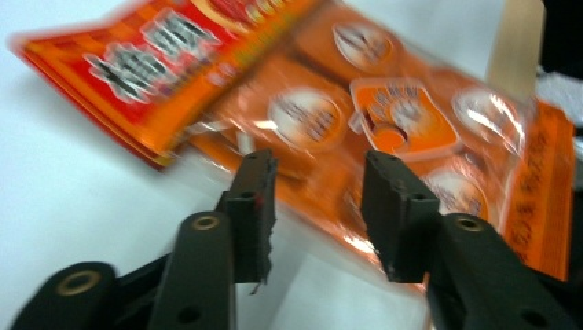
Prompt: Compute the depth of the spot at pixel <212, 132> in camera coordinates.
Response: Around 14.0 centimetres.

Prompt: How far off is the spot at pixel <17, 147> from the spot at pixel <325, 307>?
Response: Around 15.5 centimetres.

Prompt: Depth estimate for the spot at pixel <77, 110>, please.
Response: Around 14.8 centimetres.

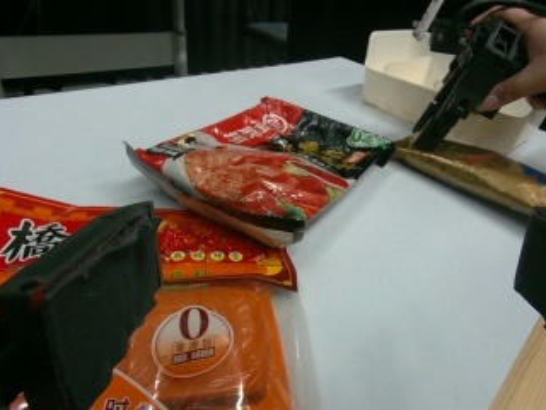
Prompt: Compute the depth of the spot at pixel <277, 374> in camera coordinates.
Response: Around 17.1 centimetres.

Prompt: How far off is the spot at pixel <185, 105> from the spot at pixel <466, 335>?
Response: Around 38.1 centimetres.

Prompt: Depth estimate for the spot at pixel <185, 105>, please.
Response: Around 45.2 centimetres.

